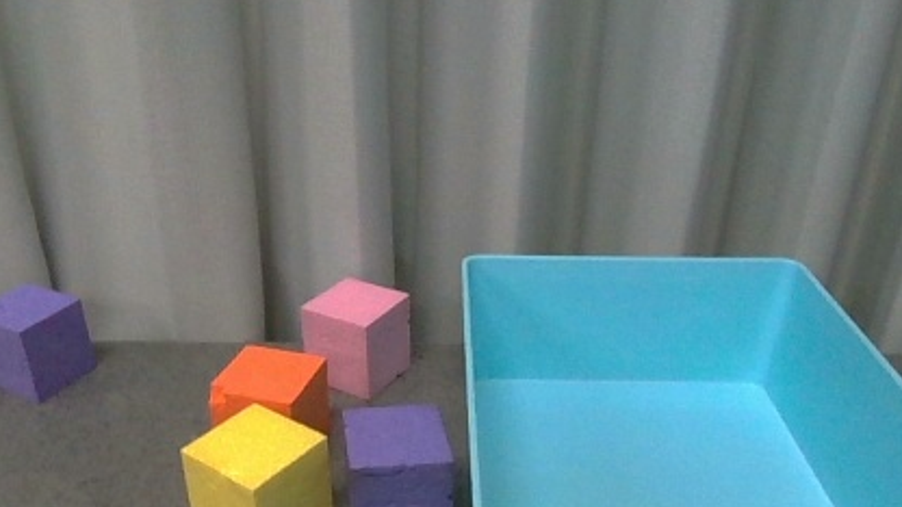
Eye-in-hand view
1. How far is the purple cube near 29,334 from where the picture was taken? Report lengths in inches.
24.6in.
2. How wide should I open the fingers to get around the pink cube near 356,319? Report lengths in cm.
8.1cm.
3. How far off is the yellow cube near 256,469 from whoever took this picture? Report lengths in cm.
47.2cm.
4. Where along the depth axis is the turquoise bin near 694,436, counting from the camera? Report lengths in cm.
59.8cm.
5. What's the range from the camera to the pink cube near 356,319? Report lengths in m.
0.632m.
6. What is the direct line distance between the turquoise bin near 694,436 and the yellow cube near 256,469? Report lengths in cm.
30.8cm.
